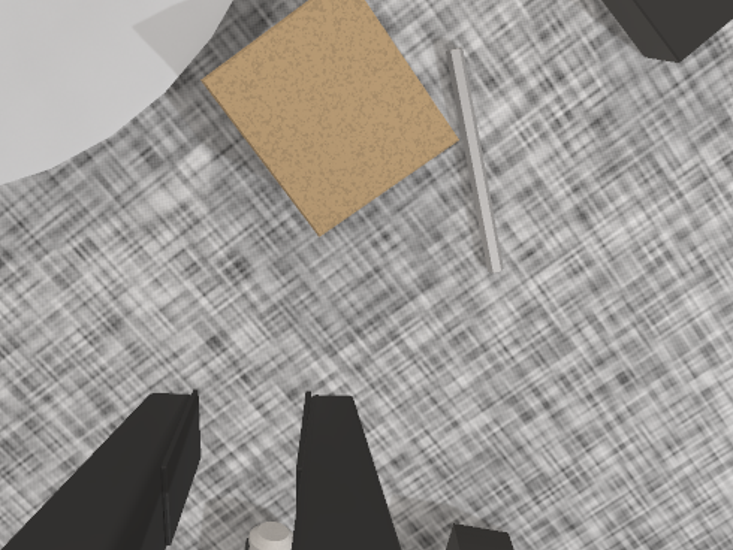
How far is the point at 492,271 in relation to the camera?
298mm

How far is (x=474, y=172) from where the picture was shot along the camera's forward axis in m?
0.286

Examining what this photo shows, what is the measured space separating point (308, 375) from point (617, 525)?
0.145 m

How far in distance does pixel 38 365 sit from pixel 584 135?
0.725 feet

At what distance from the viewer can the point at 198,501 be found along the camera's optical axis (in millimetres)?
330

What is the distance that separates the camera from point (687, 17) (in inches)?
9.72

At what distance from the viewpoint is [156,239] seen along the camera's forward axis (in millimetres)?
294

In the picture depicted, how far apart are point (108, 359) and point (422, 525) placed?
0.472 ft

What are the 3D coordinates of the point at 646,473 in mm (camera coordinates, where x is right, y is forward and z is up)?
(114, 335, -81)

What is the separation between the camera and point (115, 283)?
29.9 cm

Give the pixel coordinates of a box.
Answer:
[331, 106]

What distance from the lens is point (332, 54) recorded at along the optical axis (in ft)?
0.790

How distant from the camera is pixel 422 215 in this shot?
29.5cm

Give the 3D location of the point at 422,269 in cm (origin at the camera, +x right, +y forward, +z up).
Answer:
(2.1, 30.2, 0.2)
